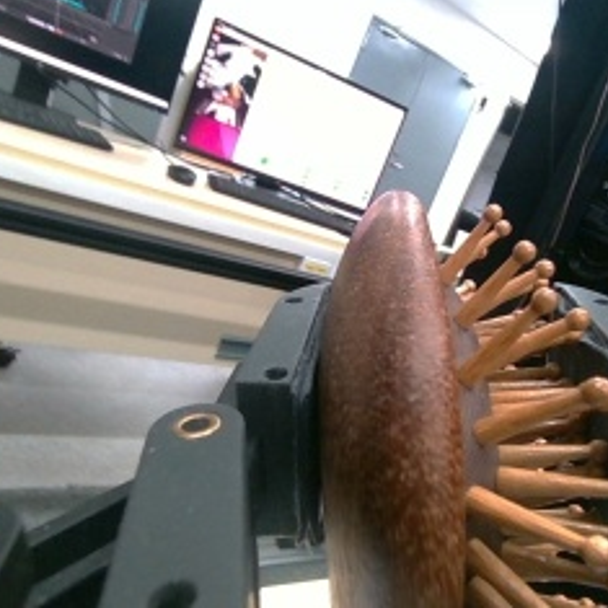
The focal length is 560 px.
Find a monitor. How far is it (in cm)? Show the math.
Location: (280, 120)
Endpoints: (195, 82), (387, 159)
Span in the image = √((387 - 195)² + (159 - 82)²) = 207 px
Physical span ≈ 60.1 cm
Depth = focal length · physical span / span in the image = 560 · 60.1 / 207 = 162.6 cm
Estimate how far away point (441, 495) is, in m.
0.067
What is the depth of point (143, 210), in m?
1.171
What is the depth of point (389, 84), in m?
4.457
